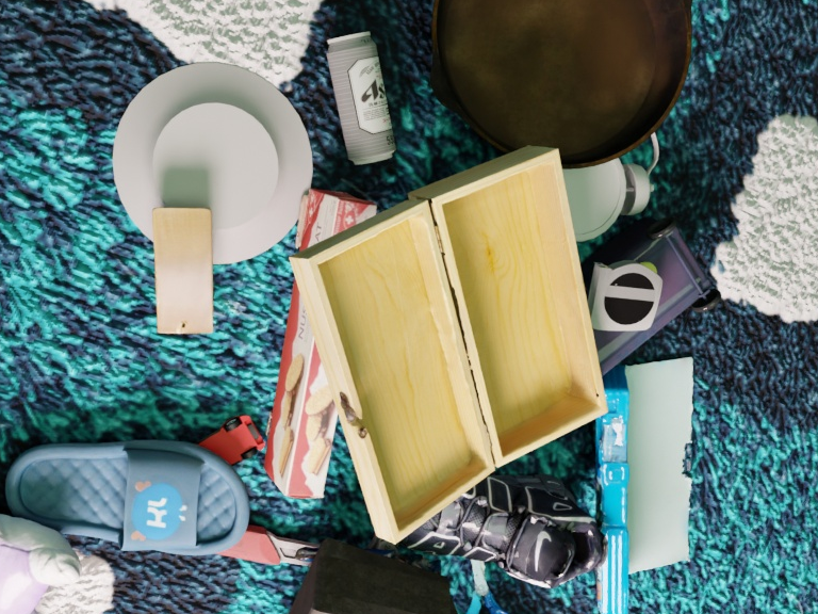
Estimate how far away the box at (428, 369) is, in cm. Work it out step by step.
Opposite edges: (418, 189), (503, 465)
Actual size across the line of sight: about 23.8 cm
Size in pixels = sqrt((503 - 418)^2 + (465 - 189)^2) = 289 px
Focal length: about 980 px
Distance = focal length * actual size / size in pixels = 980 * 23.8 / 289 = 80.7 cm
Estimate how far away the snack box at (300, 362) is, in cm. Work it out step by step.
Opposite edges: (341, 193), (284, 495)
Actual size across the line of sight: about 27.9 cm
Size in pixels = sqrt((341 - 284)^2 + (495 - 193)^2) = 307 px
Distance = focal length * actual size / size in pixels = 980 * 27.9 / 307 = 89.1 cm
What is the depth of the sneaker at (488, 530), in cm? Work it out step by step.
Opposite edges: (397, 543), (605, 553)
Actual size across the line of sight: about 19.6 cm
Size in pixels = sqrt((605 - 397)^2 + (553 - 543)^2) = 208 px
Distance = focal length * actual size / size in pixels = 980 * 19.6 / 208 = 92.3 cm
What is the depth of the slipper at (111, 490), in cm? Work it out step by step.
Opposite edges: (7, 497), (248, 497)
Actual size across the line of sight: about 21.4 cm
Size in pixels = 248 - 7 = 241 px
Distance = focal length * actual size / size in pixels = 980 * 21.4 / 241 = 87.0 cm
